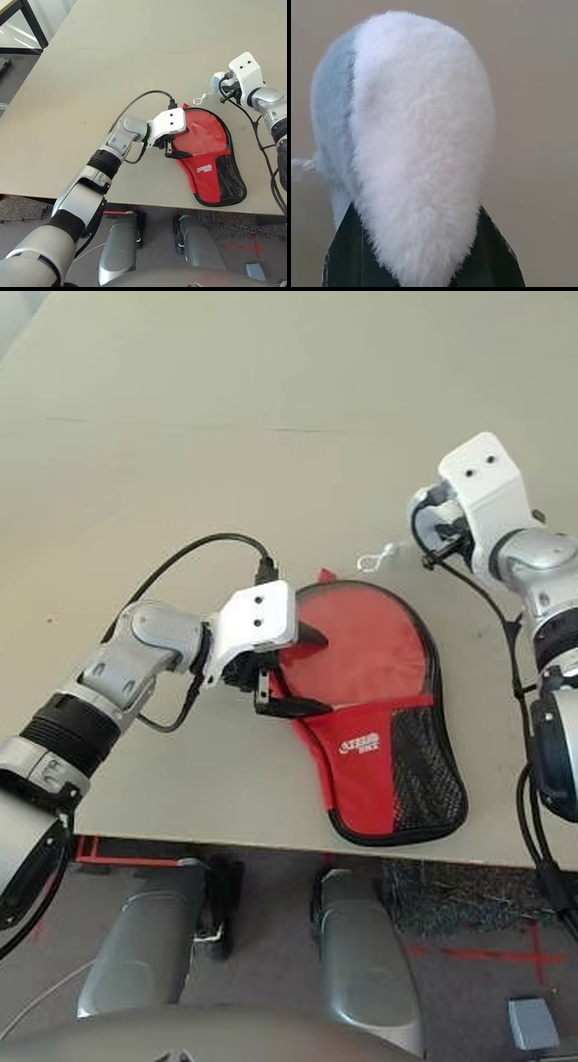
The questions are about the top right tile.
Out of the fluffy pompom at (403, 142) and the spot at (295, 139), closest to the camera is the fluffy pompom at (403, 142).
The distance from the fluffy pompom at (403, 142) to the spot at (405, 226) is 2 centimeters.
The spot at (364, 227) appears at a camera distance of 9 centimeters.
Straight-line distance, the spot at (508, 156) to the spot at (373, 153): 12 centimeters.
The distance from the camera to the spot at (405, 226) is 8 centimeters.
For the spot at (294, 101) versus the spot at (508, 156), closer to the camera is the spot at (294, 101).
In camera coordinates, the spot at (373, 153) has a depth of 9 centimeters.
